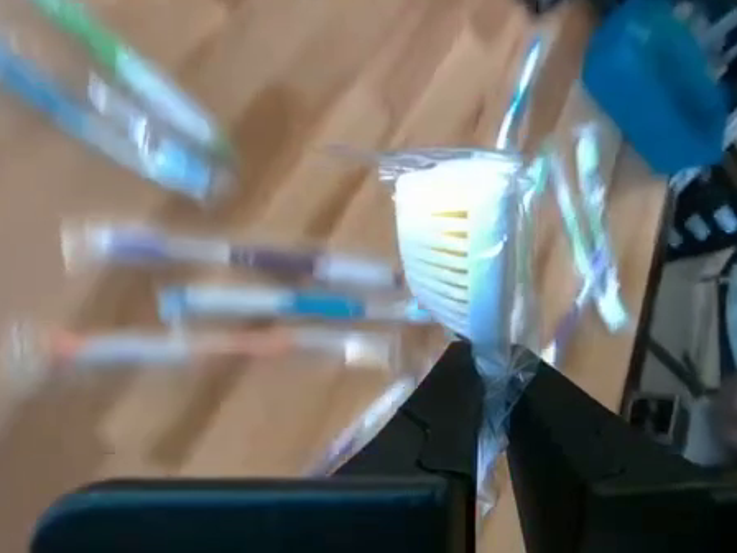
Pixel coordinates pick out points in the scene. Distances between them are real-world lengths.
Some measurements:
The spot at <5, 430> and the spot at <542, 234> sit about 391 mm from each other.
In the comparison between the spot at <347, 425> and the spot at <5, 430>, the closer to the camera is the spot at <5, 430>.
The estimated depth of the spot at <451, 532> from the camera is 36 mm.
